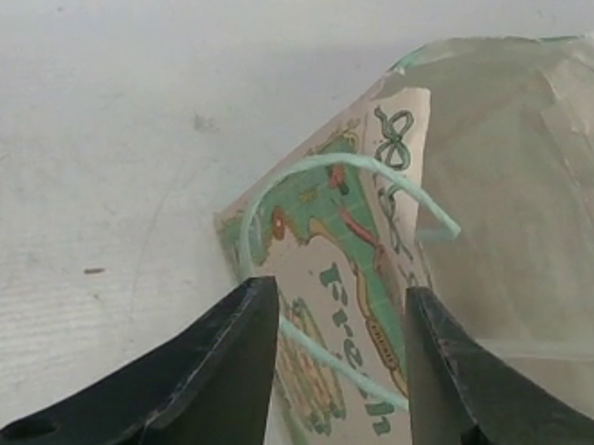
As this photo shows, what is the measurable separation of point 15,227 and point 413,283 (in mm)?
302

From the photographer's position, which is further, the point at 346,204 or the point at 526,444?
the point at 346,204

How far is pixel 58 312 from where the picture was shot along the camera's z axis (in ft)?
1.51

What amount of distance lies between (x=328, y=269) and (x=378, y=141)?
0.08m

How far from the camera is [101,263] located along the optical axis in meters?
0.48

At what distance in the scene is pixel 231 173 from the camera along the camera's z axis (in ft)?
1.70

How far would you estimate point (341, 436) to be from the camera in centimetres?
38.5

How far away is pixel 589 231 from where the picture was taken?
35.0 centimetres

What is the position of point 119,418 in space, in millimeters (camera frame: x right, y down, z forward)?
(-19, 22, 80)

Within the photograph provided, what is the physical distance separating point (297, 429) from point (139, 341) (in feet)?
0.39

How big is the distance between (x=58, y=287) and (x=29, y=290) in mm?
17

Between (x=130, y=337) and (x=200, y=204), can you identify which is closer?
(x=130, y=337)

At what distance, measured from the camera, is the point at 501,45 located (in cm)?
30.5

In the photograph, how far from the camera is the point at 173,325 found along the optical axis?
48.2cm

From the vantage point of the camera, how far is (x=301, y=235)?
0.35 m

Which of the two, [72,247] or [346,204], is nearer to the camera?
[346,204]

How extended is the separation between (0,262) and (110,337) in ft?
0.27

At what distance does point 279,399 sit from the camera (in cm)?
49.0

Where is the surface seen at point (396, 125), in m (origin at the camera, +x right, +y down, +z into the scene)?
(0.039, -0.038, 0.274)

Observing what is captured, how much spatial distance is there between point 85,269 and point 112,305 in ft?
0.10

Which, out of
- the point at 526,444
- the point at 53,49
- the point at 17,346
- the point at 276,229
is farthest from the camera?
the point at 53,49

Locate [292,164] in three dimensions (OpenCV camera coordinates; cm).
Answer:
(-0.2, -2.7, 33.9)

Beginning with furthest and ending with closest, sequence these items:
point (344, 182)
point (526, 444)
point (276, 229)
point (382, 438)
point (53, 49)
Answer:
point (53, 49) → point (276, 229) → point (382, 438) → point (344, 182) → point (526, 444)
